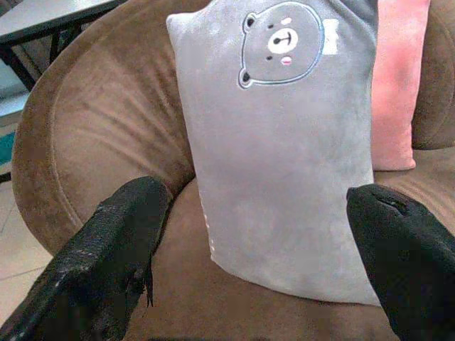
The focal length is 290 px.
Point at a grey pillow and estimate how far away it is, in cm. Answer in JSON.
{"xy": [284, 142], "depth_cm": 30.4}
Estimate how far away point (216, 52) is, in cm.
32.2
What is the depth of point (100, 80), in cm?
55.4
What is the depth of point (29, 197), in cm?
45.3
